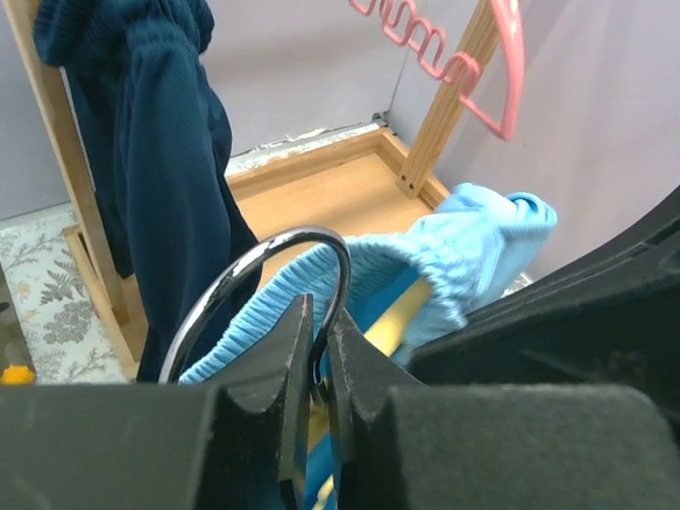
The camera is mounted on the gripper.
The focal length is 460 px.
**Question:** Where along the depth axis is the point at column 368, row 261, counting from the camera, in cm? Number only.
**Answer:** 16.8

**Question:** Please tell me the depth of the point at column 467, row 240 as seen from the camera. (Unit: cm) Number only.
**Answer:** 16.8

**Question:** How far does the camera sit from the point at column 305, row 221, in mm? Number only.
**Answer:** 740

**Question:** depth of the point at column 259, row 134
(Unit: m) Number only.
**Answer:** 0.831

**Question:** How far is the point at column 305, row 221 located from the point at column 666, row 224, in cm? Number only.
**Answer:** 63.6

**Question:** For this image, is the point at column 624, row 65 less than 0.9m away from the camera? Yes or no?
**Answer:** yes

